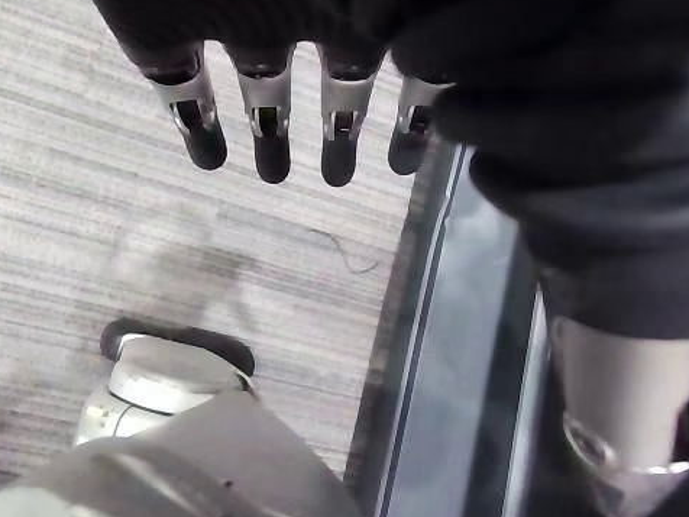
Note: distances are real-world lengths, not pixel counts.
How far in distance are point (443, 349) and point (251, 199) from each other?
31.8cm

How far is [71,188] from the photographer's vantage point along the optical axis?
0.537m

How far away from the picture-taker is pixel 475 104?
6.7cm

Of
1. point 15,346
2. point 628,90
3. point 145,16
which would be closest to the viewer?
point 628,90

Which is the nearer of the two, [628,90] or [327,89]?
[628,90]

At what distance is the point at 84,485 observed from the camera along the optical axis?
11.8 centimetres

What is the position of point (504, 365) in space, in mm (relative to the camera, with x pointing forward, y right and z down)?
(521, 187, 126)

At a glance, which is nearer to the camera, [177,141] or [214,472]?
[214,472]

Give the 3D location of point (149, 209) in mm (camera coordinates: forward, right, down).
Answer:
(561, -251, -63)

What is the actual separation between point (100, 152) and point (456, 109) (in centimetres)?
59.2

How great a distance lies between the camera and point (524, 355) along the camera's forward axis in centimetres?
52.8

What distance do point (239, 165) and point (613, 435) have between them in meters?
0.577

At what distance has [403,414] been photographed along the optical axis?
1.602 ft

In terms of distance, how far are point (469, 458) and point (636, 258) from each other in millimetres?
504

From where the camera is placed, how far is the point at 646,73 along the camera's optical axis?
51mm

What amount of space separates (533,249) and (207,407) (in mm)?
229

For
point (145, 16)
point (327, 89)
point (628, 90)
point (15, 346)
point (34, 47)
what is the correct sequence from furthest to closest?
point (34, 47) > point (15, 346) > point (327, 89) > point (145, 16) > point (628, 90)

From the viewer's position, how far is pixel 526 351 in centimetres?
53.0

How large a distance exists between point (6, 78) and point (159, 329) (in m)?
0.357

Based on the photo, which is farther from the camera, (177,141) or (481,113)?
(177,141)

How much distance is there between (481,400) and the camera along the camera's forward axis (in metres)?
0.511

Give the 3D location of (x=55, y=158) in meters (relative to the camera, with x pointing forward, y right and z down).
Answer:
(0.535, -0.357, -0.123)

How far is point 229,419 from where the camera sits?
230 mm
